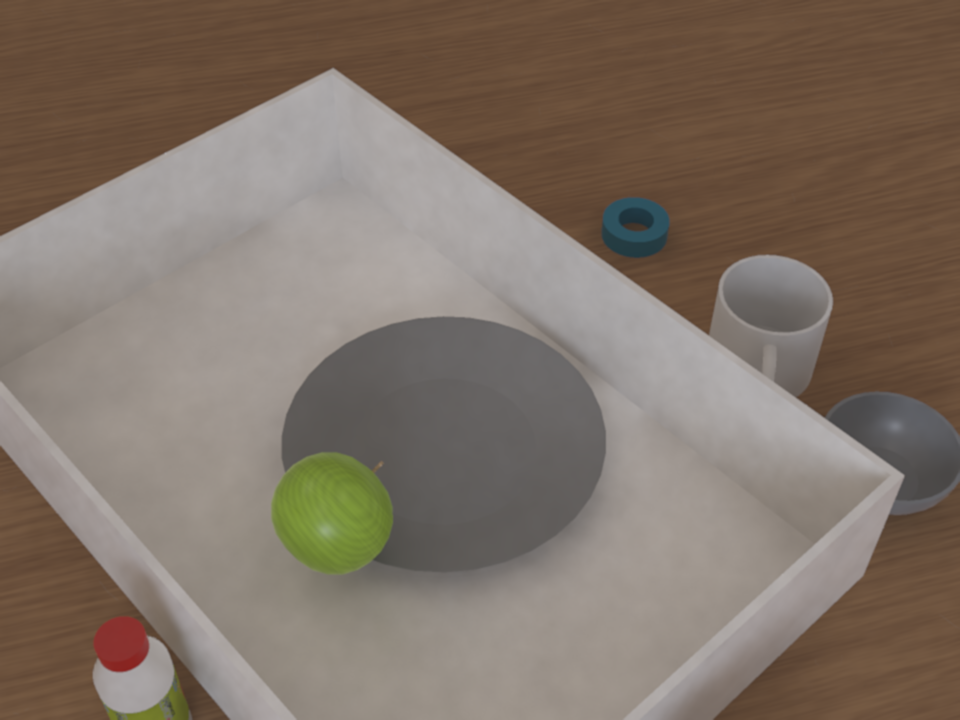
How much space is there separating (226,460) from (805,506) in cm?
43.4

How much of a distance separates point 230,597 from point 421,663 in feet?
0.478

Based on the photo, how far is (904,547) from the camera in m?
0.937

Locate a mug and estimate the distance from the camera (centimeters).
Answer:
(773,308), 106.2 centimeters

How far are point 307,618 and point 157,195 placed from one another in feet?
1.266

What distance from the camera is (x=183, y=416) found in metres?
1.014

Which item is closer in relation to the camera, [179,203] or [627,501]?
[627,501]

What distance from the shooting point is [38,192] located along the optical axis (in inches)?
47.13

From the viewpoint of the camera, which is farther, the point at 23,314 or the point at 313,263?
the point at 313,263

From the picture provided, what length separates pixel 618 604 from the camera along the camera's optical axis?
90.1cm

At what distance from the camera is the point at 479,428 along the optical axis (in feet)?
3.285

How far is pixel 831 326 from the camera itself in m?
1.084

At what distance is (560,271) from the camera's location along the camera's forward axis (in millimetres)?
1005

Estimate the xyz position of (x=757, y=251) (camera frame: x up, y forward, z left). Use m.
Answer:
(0.097, 1.145, -0.248)

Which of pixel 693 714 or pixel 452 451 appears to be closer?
pixel 693 714

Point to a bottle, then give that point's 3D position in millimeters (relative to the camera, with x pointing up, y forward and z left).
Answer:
(136, 674), at (-186, 758, 203)

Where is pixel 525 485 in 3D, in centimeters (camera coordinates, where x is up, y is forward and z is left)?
(-9.4, 96.5, -3.4)

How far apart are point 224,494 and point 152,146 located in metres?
0.434

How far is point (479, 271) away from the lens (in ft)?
3.616
